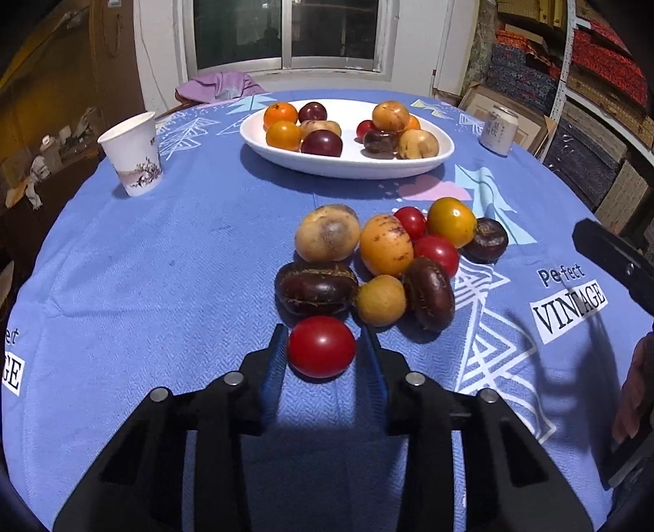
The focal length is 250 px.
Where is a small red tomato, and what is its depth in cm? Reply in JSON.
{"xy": [321, 348], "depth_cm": 10.4}
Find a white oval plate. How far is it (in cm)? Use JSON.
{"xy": [348, 165], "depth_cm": 18.6}
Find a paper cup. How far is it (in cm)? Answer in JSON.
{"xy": [135, 160], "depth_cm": 19.3}
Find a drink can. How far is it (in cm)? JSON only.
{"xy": [499, 129], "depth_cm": 31.4}
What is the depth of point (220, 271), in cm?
15.9
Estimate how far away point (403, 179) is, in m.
0.242
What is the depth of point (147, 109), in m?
0.911
